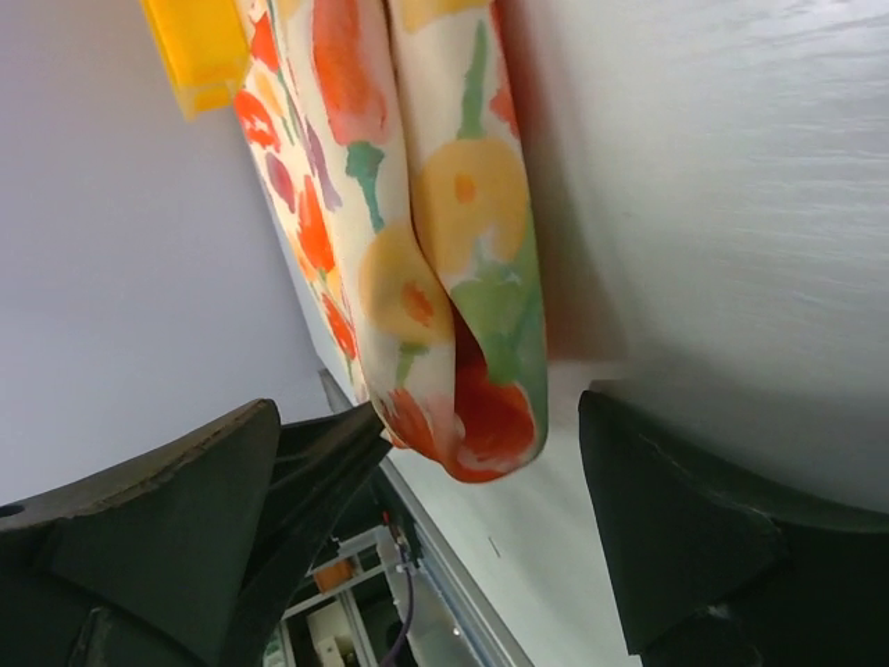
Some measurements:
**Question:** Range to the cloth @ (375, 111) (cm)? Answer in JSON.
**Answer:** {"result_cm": 11.3}

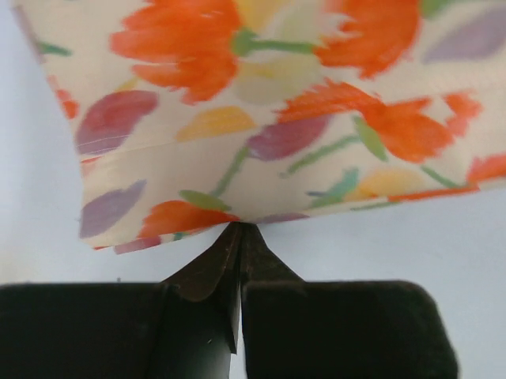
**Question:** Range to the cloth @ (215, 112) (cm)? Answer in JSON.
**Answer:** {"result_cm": 11.5}

